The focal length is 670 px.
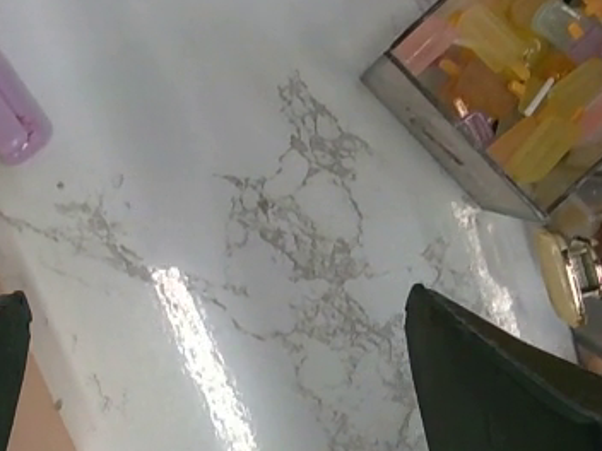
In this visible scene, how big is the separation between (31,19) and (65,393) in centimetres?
16.9

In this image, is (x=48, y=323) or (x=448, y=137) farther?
(x=48, y=323)

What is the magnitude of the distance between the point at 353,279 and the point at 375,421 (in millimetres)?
67

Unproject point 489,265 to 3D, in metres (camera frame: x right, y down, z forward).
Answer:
(0.082, 0.018, 0.307)

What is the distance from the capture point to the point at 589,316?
287mm

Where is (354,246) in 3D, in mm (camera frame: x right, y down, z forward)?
(23, 9, 301)

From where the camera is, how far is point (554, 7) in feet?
0.906

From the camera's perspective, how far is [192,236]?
0.295 m

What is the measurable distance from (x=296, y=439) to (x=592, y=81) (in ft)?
0.647

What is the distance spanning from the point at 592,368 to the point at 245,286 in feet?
0.501

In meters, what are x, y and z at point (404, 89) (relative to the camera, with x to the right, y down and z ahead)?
(0.036, -0.048, 0.243)

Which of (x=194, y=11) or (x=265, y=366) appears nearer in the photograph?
(x=194, y=11)

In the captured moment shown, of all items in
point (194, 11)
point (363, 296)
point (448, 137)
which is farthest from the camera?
point (363, 296)

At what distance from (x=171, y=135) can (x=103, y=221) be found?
49mm

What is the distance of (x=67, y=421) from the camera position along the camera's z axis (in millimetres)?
301

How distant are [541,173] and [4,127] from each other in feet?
0.710

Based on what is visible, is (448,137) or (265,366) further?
(265,366)

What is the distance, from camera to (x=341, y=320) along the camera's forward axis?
0.305 metres

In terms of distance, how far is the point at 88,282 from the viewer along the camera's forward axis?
0.294 meters

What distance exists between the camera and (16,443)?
25.0 cm

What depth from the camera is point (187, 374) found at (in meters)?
0.302

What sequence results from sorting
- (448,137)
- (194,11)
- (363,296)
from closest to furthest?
(448,137) → (194,11) → (363,296)

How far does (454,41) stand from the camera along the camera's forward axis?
27.4 centimetres
